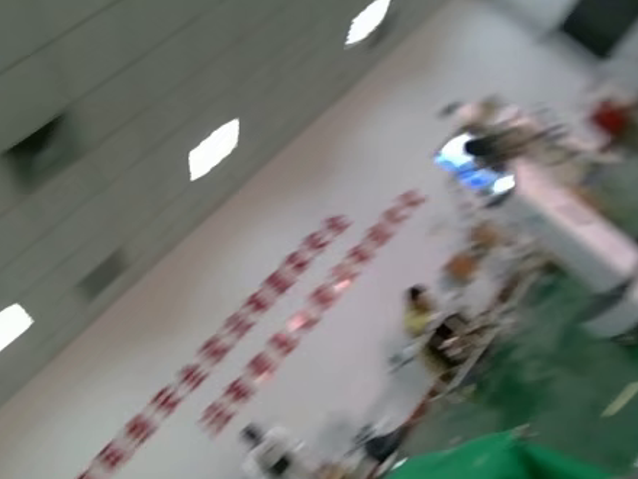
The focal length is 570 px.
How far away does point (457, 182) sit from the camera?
6963mm

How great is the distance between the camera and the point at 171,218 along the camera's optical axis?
18.968 feet

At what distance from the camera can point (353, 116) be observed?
23.775 ft

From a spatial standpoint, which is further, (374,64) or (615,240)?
(374,64)

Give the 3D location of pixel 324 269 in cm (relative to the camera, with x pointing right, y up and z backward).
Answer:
(6.0, -34.1, -642.8)

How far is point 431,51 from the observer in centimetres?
771.5

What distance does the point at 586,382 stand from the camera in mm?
3218

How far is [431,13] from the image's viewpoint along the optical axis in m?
7.698

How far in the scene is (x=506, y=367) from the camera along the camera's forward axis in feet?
15.601

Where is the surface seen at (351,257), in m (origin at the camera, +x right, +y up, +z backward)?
(0.375, -0.213, -6.504)

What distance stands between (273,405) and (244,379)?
0.407 meters

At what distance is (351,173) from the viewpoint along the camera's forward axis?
272.62 inches

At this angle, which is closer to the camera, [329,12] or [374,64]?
[329,12]

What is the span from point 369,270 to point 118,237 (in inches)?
107.28

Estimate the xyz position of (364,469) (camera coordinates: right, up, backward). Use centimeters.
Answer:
(33.7, -169.6, -409.8)

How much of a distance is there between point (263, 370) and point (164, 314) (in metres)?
1.221

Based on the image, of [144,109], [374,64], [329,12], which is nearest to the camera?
[144,109]

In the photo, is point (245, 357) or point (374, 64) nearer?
point (245, 357)

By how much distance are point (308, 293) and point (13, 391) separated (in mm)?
3103

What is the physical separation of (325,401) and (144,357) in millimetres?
1938

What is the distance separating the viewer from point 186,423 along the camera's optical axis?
18.604ft

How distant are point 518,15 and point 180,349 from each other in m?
6.078

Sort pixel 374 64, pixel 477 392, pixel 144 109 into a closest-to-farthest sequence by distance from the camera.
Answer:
pixel 144 109 < pixel 477 392 < pixel 374 64
